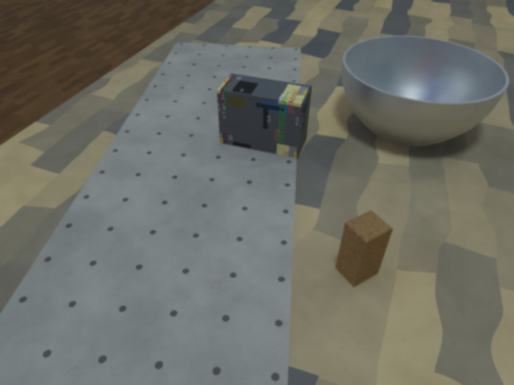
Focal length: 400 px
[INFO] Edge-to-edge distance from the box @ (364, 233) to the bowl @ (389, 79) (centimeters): 13.7 cm
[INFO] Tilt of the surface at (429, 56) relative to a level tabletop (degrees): 77 degrees
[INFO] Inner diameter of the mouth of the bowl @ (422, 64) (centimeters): 16.3 cm
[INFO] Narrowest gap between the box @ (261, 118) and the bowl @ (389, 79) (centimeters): 4.1 cm
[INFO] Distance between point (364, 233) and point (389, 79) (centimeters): 30.6 cm
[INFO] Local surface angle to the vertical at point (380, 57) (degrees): 15 degrees
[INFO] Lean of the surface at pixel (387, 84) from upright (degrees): 38 degrees
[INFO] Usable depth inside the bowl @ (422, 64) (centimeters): 6.7 cm
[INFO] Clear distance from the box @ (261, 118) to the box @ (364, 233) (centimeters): 13.6 cm
